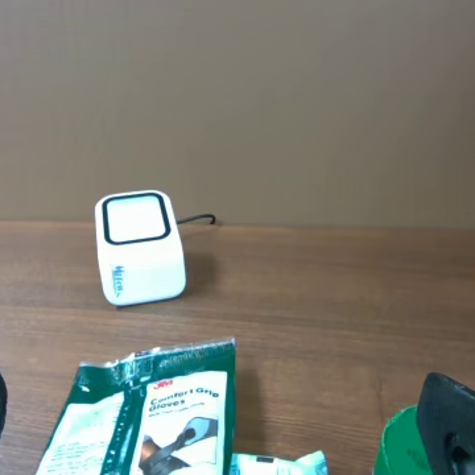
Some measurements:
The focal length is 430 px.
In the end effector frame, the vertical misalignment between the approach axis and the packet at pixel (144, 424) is 162 mm down.
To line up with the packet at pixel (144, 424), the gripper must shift left.
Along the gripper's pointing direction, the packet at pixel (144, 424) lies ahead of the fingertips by 136 mm.
